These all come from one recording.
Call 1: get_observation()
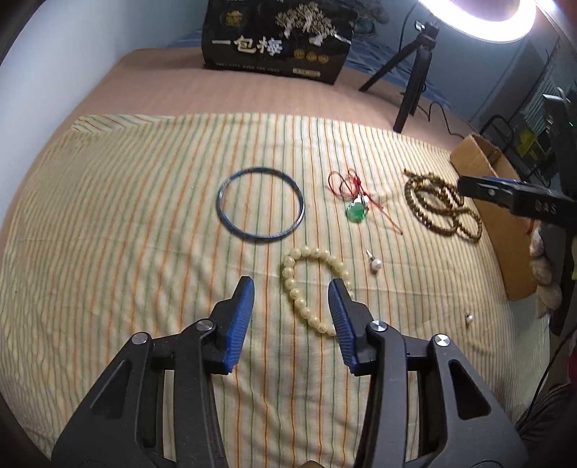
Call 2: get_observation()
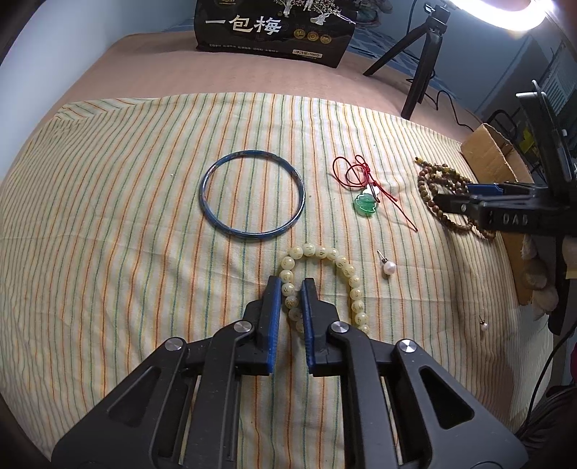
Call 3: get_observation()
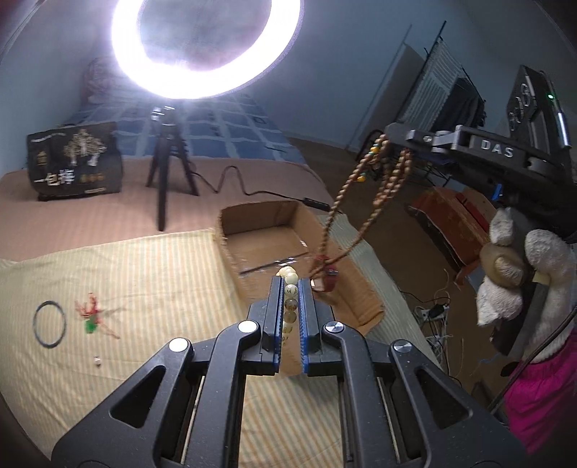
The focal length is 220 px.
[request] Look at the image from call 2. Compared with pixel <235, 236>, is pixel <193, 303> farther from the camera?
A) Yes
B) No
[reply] B
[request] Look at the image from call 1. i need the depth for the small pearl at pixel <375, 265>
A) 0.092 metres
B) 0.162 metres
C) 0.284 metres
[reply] B
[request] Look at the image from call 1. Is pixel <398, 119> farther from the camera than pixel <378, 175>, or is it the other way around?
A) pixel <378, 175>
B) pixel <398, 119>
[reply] B
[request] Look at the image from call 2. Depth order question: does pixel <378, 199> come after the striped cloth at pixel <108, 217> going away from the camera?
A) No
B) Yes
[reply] B
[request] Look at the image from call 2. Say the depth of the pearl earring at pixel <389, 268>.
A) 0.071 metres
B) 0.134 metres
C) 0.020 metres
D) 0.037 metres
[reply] B
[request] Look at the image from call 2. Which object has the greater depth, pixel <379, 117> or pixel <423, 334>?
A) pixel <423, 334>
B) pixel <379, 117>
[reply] B
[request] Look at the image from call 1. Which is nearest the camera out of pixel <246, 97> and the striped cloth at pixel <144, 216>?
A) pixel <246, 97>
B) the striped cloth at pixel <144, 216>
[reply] B
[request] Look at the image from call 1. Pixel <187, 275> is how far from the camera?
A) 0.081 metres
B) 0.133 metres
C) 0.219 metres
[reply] B
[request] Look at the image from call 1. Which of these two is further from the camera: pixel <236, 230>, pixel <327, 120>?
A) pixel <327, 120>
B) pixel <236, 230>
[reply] A
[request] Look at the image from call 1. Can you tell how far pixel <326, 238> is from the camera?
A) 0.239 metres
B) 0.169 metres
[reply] B
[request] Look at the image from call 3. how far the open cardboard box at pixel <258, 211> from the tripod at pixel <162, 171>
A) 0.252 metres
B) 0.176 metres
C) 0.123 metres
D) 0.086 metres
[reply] B
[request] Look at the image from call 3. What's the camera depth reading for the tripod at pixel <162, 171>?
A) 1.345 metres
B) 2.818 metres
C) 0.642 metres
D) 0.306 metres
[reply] D
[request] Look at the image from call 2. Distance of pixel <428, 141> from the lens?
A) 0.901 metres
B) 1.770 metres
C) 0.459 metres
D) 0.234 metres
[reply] D
